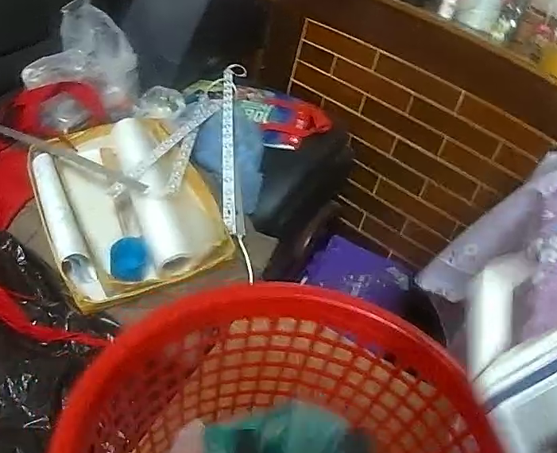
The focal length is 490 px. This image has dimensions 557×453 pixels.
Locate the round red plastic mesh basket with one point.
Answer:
(284,359)

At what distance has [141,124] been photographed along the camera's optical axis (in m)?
0.800

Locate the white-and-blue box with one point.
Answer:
[546,391]

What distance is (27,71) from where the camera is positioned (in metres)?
0.765

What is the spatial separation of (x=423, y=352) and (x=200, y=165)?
2.206 ft

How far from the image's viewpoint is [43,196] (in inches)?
25.67

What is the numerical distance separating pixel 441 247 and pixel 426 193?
129mm

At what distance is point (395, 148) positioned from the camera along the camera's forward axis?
1027 millimetres

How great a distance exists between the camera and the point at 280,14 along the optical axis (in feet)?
3.533

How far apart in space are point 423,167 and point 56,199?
71.8 centimetres

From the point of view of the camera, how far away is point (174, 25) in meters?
0.908

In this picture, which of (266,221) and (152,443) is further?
(266,221)

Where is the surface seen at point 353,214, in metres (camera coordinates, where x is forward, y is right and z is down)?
(1.162, 0.179, -0.029)

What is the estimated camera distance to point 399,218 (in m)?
1.087

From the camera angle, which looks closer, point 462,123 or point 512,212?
point 512,212

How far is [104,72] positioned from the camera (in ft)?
2.662

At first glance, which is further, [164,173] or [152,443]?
[164,173]

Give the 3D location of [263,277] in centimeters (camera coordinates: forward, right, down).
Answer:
(73.9, -2.3, 7.7)

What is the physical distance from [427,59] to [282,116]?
1.025ft
